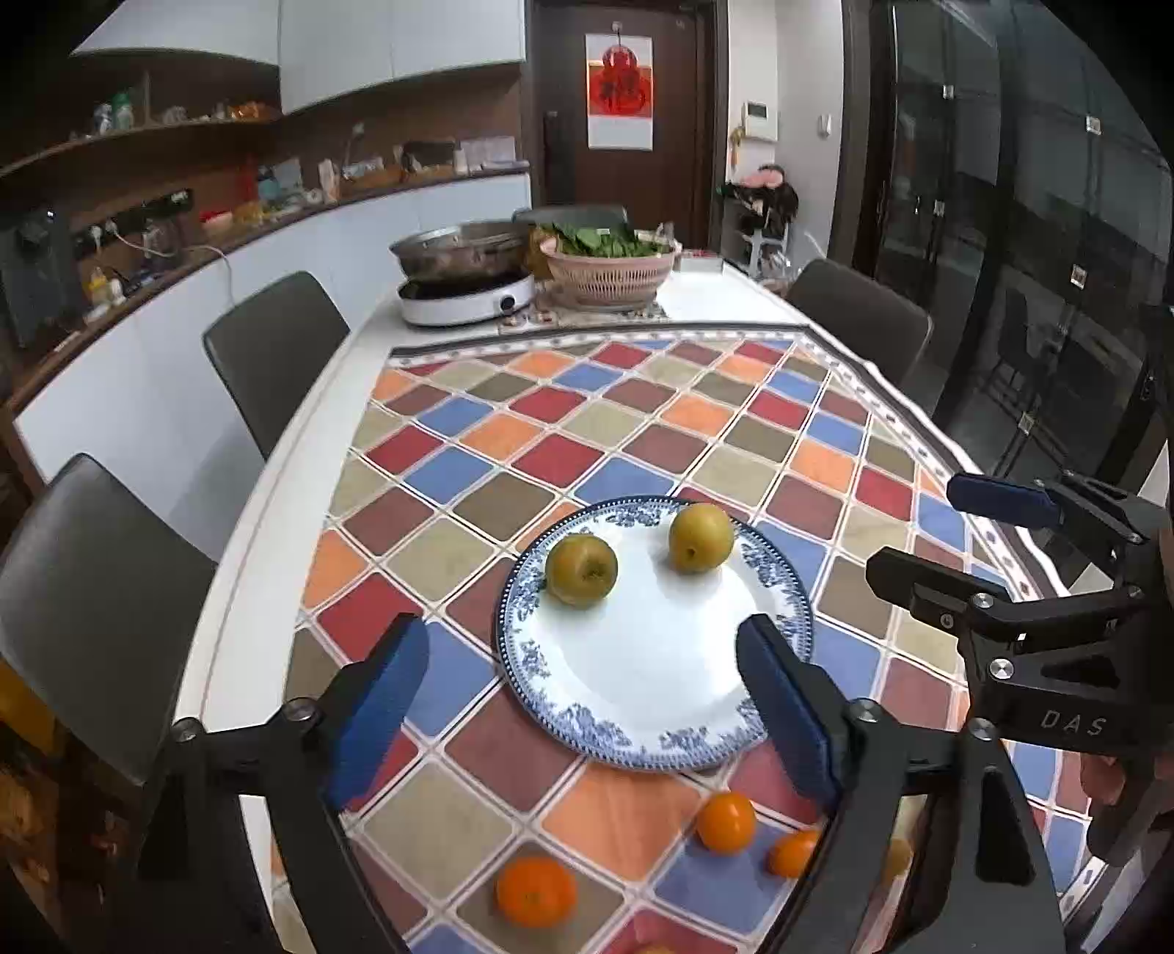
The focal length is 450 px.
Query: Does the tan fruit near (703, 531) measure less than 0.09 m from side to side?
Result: yes
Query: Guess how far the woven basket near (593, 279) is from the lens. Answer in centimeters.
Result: About 67.3 cm.
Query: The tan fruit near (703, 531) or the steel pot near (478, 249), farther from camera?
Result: The steel pot, by depth.
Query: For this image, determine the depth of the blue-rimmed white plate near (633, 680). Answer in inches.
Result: I'd say 10.6 in.
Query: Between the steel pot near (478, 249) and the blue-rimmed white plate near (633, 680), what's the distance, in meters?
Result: roughly 0.634 m
